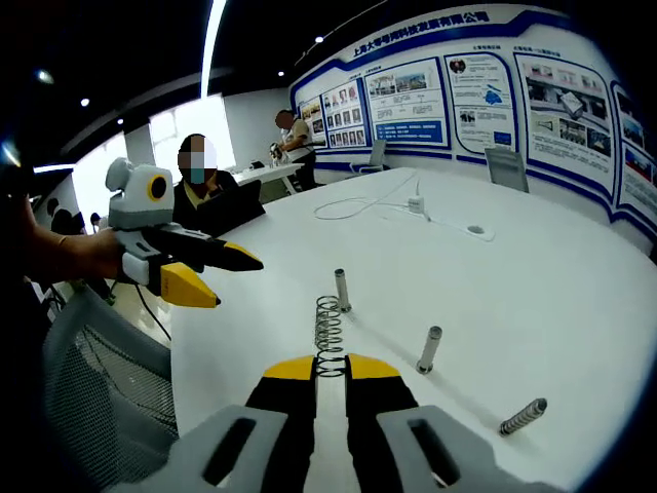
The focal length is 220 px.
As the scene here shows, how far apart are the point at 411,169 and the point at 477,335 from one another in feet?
3.591

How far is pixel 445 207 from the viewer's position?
20.71 inches

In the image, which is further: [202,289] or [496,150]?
[496,150]

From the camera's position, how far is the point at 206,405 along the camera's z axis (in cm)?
15.8

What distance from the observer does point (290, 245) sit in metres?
0.456

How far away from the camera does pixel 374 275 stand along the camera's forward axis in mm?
323

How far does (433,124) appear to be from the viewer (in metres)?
1.834

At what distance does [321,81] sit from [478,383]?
13.703ft

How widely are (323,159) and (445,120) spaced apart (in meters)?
2.671

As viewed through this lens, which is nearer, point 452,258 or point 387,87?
point 452,258

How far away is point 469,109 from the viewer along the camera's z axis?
54.97 inches

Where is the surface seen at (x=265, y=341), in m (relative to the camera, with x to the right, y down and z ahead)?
(-0.081, 0.105, 0.238)

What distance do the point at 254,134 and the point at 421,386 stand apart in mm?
4928

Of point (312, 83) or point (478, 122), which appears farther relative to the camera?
point (312, 83)

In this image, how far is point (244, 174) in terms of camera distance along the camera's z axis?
2624 mm

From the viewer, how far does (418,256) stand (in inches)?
13.79

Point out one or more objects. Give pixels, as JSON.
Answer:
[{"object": "spring", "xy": [329, 331]}, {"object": "mesh chair", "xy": [92, 391]}]

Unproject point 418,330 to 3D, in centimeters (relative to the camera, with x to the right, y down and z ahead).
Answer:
(9.7, 8.5, 22.0)
